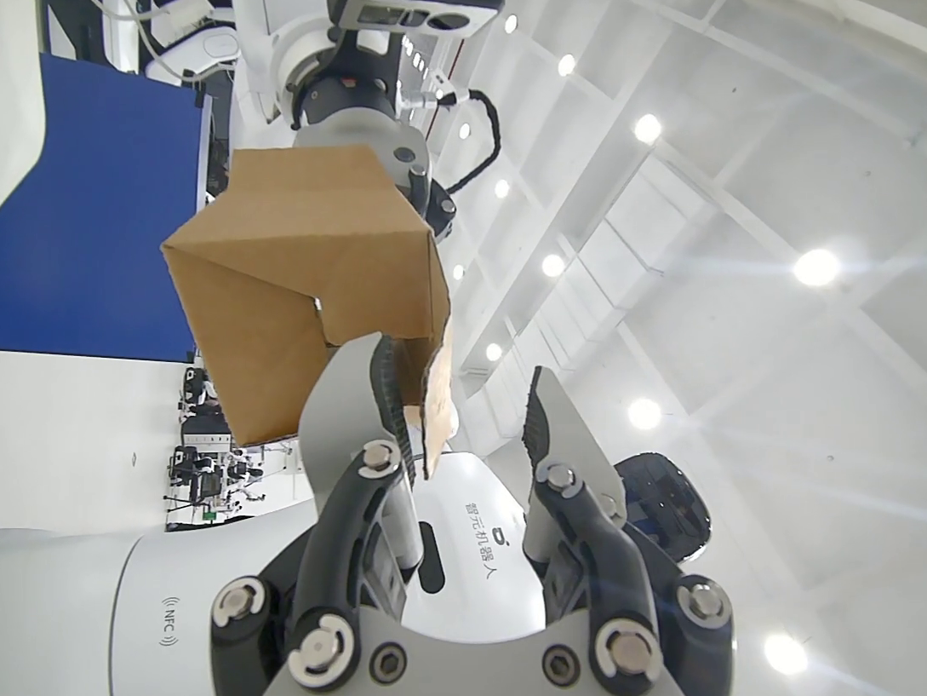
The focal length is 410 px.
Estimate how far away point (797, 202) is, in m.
4.047
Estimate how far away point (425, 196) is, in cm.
21.5
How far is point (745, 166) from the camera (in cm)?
436.6
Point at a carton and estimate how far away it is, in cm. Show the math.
Position in the image: (300, 277)
Endpoints: (187, 319), (448, 309)
Span in pixels = sqrt((448 - 187)^2 + (319 - 309)^2) = 261 px
True span: about 8.6 cm
Distance = focal length * true span / span in pixels = 410 * 8.6 / 261 = 13.5 cm
